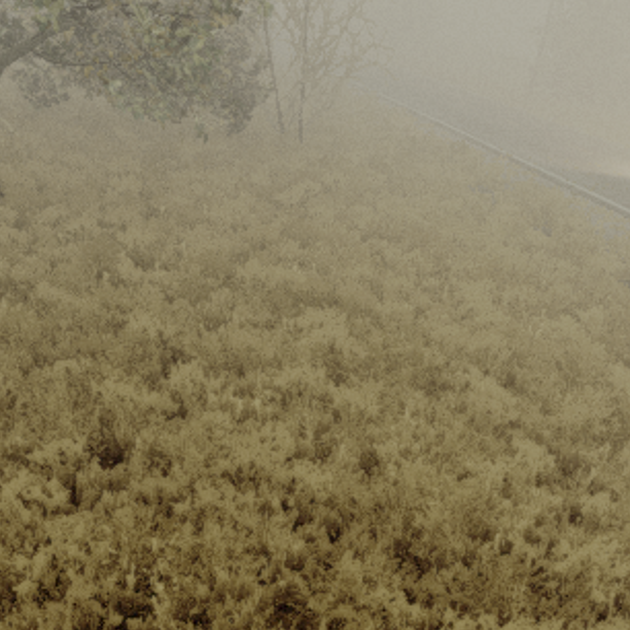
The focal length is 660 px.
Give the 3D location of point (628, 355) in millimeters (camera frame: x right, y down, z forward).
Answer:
(4544, 572, 9055)

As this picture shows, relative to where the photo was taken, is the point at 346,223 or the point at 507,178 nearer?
the point at 346,223

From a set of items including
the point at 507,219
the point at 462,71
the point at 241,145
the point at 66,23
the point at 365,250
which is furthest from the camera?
the point at 462,71

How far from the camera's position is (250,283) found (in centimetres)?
991

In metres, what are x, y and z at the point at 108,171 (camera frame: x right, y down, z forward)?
(-4.08, -2.74, 14.90)

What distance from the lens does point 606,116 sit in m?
34.6

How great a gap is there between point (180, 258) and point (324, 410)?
5.48 m

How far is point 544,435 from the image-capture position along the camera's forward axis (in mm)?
6884

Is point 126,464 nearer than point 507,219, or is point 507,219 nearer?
point 126,464

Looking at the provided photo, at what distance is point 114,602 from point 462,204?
12.4 meters

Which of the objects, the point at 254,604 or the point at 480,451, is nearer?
the point at 254,604

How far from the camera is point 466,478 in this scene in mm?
6325

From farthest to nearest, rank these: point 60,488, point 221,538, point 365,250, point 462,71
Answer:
1. point 462,71
2. point 365,250
3. point 60,488
4. point 221,538

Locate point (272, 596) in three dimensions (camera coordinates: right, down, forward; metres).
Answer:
(-0.33, 2.18, 4.90)

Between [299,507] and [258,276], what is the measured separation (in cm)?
478

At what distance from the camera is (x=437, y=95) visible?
34.3 m

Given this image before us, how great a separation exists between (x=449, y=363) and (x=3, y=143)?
11.5 m

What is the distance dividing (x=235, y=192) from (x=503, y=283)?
586 cm

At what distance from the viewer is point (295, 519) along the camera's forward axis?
5.52 metres

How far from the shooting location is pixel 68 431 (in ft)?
20.5

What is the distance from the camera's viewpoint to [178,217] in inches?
490
